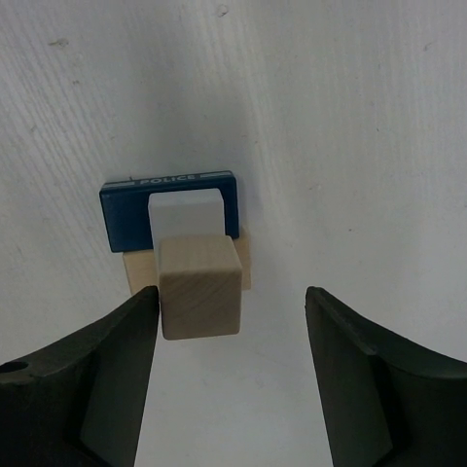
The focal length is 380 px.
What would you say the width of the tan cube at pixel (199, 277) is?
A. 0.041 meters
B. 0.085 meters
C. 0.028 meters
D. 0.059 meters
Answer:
C. 0.028 meters
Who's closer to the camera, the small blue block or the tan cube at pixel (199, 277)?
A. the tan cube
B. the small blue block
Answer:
A. the tan cube
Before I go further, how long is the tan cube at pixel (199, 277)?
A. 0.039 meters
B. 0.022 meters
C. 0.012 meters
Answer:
A. 0.039 meters
